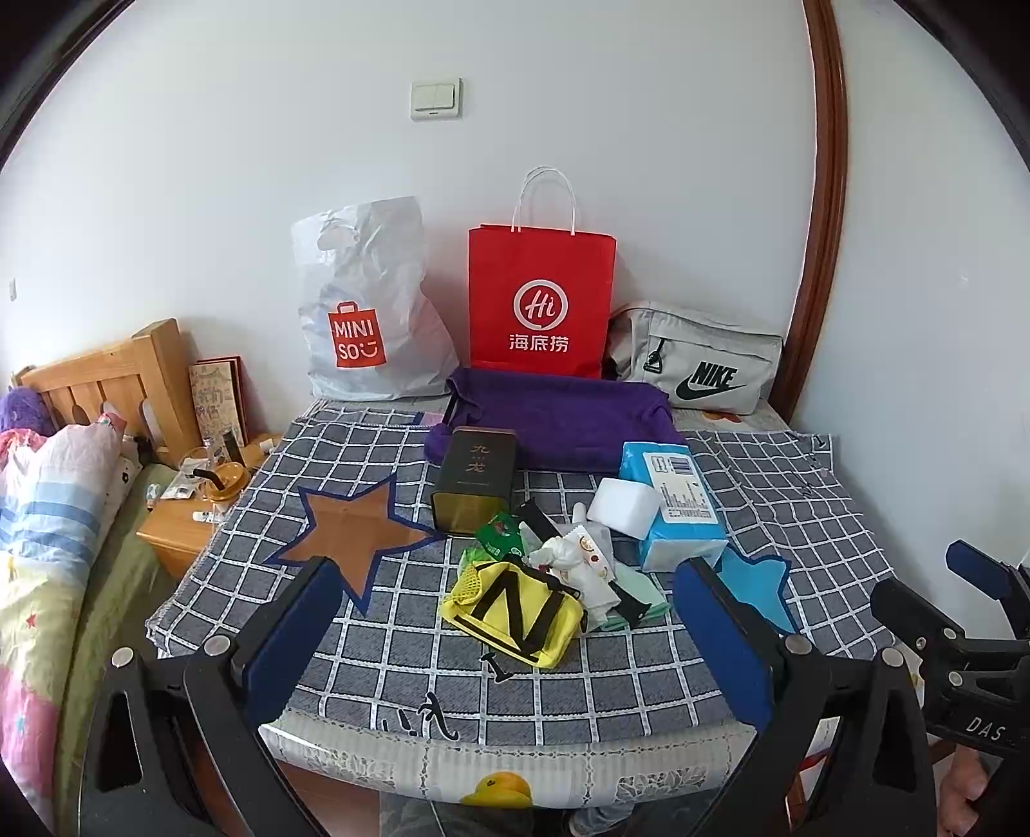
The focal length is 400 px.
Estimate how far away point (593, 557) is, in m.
0.354
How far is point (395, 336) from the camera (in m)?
0.537
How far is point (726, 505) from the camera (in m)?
0.463
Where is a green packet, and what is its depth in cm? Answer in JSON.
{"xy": [502, 539], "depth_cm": 36.6}
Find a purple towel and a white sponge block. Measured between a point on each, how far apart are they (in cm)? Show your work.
Purple towel: pixel (570, 422), depth ≈ 59.9 cm
White sponge block: pixel (627, 507), depth ≈ 36.5 cm
Gap in the image plane ≈ 9.7 cm
Depth gap = 59.9 - 36.5 = 23.4 cm
Straight-line distance = √(gap in the image plane² + depth gap²) = √(9.7² + 23.4²) = 25.3 cm
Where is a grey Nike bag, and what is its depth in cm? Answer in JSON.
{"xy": [709, 364], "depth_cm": 62.1}
